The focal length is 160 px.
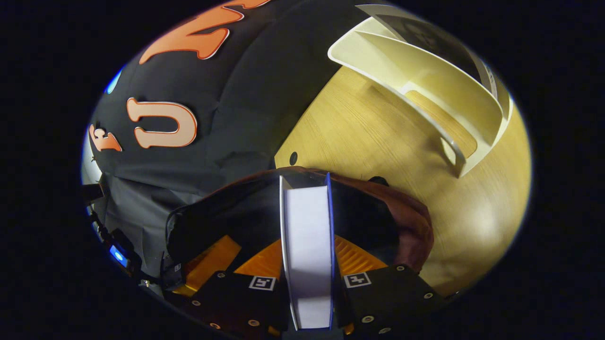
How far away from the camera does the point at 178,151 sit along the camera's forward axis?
0.455 m

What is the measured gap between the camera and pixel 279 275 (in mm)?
78

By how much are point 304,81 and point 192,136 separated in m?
0.450

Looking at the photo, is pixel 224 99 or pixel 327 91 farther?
pixel 327 91

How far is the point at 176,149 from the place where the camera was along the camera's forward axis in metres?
0.442

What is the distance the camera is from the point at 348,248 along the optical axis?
0.107 meters

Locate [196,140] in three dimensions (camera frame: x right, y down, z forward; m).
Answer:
(-0.406, -0.143, 0.457)

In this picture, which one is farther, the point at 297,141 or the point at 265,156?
the point at 265,156

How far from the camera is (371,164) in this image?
30.0 centimetres

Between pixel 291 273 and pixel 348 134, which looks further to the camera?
pixel 348 134

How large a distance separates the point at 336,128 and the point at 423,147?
24.9 centimetres

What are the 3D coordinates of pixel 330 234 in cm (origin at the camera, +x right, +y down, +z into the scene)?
(2.0, 5.2, 10.4)

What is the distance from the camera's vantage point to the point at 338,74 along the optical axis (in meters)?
0.412

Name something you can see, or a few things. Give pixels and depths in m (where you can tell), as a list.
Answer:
- blue-covered book (307, 236): 0.106 m
- bookshelf (425, 80)

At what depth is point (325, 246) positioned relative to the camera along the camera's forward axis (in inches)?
3.93

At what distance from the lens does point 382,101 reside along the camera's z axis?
0.924ft

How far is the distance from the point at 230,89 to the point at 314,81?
0.269 metres

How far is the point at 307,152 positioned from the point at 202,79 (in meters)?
0.427
